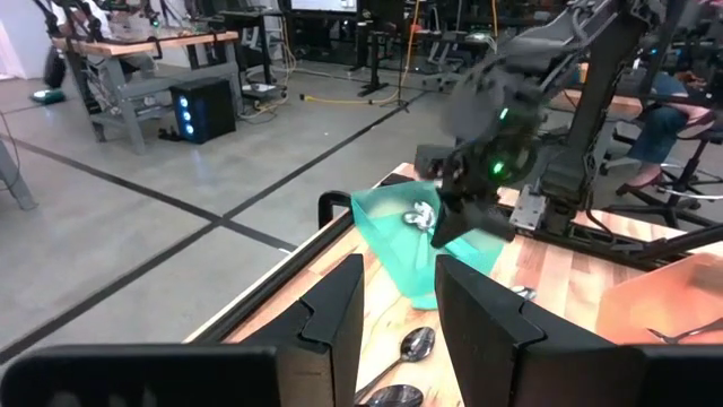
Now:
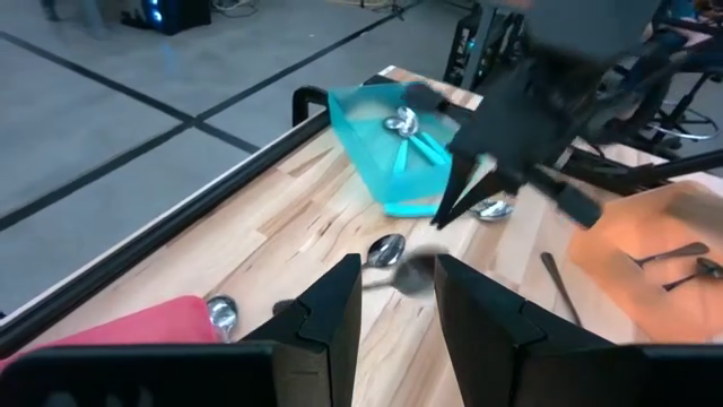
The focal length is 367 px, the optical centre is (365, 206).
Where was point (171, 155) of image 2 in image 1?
[199, 254]
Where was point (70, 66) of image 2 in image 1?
[112, 179]
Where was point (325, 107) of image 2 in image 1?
[349, 209]
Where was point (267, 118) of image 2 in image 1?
[288, 211]
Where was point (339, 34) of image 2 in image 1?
[351, 130]
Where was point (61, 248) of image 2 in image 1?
hidden
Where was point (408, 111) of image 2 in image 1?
[424, 205]
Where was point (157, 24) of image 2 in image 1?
[189, 136]
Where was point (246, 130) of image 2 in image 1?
[270, 224]
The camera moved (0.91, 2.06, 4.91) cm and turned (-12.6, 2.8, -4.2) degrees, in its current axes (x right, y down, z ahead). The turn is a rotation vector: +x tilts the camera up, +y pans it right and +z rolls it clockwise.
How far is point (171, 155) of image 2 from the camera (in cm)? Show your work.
Match in image 1: (199, 254)
Lens distortion: small
Without the rotation = (199, 254) rotated by (12.6, -2.8, 4.2) degrees = (177, 160)
Shift in x = 177 - 171 = 6 px, too small to triangulate
Estimated depth ≈ 186.5 cm
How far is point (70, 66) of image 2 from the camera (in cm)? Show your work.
Match in image 1: (112, 179)
Lens distortion: small
Without the rotation = (112, 179) rotated by (12.6, -2.8, 4.2) degrees = (77, 71)
Shift in x = 77 - 70 = 7 px, too small to triangulate
Estimated depth ≈ 241.4 cm
